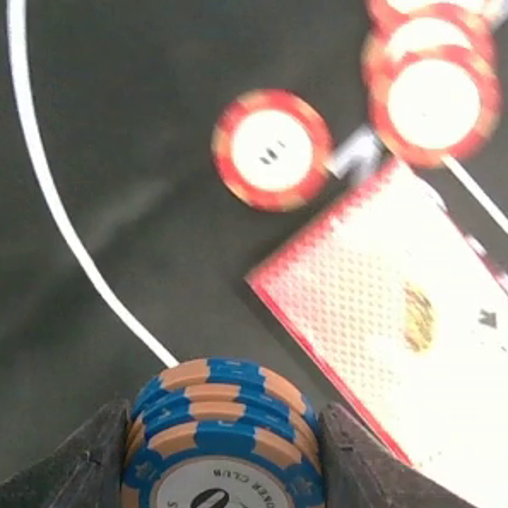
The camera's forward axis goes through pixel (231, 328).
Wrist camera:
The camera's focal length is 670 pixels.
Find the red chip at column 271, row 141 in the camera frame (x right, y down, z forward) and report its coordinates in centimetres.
1.4, -6.5, 23.4

